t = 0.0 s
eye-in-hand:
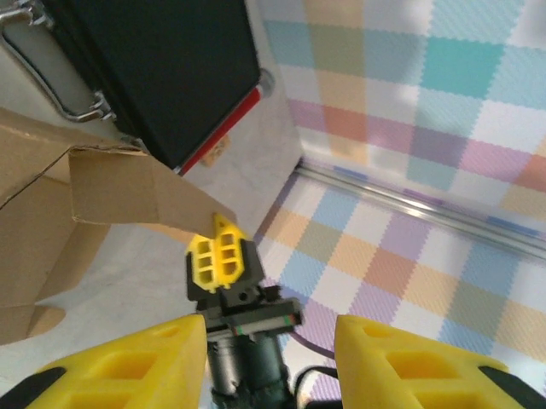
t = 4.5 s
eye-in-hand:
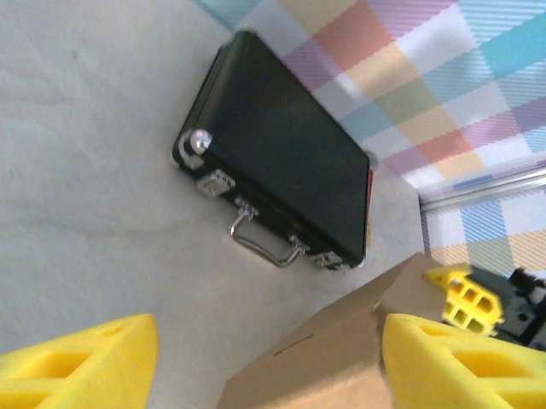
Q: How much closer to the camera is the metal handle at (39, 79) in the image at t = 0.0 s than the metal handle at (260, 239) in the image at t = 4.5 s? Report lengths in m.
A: 0.133 meters.
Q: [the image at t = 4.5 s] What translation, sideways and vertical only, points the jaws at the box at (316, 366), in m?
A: Right: 0.028 meters, down: 0.103 meters.
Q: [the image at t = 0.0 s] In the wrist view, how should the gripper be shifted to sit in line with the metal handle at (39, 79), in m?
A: Left: 0.201 meters, up: 0.044 meters.
